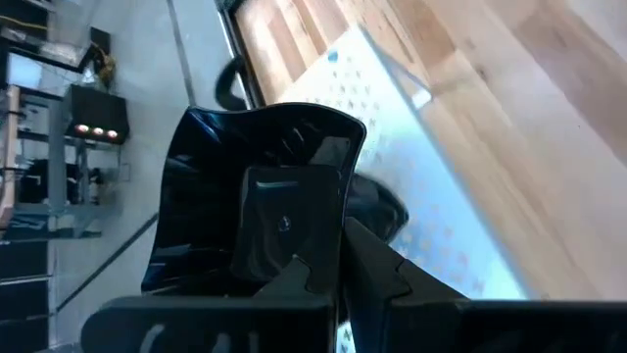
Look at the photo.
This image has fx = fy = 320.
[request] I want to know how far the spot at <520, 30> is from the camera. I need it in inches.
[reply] 11.6 in
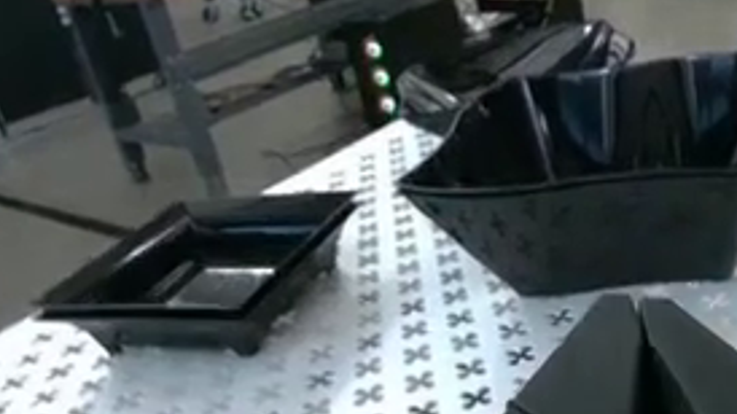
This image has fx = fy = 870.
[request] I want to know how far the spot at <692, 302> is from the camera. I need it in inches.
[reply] 7.8 in
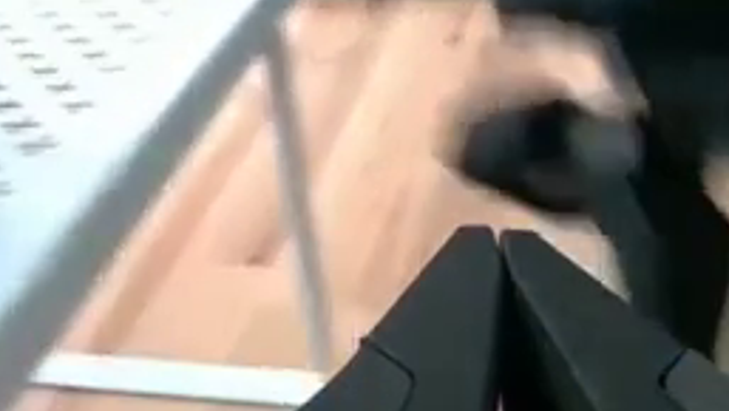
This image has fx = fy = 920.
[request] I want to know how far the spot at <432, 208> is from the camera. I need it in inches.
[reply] 16.9 in
